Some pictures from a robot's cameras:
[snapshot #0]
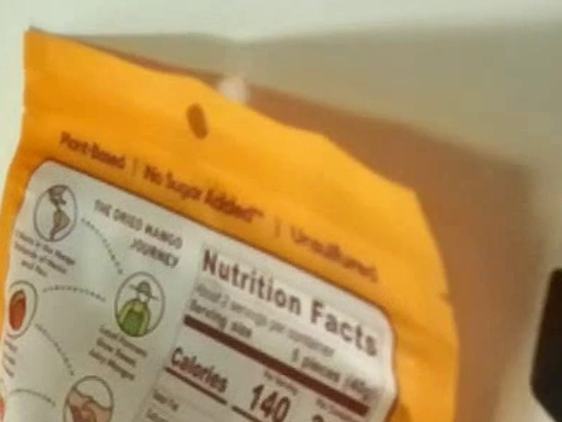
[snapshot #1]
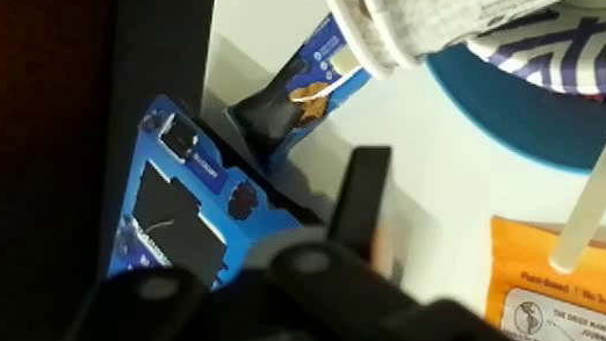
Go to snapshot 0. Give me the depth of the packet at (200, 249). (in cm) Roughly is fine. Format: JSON {"result_cm": 23}
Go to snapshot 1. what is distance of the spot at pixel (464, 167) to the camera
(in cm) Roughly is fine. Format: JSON {"result_cm": 43}
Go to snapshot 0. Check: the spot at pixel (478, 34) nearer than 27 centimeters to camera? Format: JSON {"result": true}
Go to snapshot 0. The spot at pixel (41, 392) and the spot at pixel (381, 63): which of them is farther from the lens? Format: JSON {"result": "spot at pixel (41, 392)"}
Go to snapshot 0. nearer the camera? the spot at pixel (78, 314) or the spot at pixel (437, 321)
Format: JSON {"result": "spot at pixel (437, 321)"}
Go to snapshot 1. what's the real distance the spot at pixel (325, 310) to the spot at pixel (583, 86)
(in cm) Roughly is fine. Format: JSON {"result_cm": 19}
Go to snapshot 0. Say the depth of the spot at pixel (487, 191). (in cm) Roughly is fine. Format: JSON {"result_cm": 19}
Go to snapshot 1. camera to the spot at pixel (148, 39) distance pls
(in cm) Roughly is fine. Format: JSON {"result_cm": 111}
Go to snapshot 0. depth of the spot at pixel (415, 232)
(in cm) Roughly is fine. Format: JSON {"result_cm": 19}
